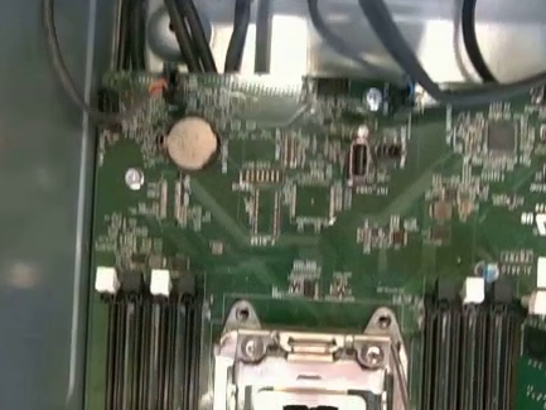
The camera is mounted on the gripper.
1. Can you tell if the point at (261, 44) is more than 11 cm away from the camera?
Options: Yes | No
Yes
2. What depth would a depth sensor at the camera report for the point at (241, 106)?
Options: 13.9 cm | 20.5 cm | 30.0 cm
20.5 cm
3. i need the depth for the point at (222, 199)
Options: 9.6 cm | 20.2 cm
20.2 cm
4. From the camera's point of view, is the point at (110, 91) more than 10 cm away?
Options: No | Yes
Yes
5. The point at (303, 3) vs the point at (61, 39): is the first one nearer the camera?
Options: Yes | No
No
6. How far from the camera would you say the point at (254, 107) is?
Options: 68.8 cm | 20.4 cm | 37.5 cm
20.4 cm
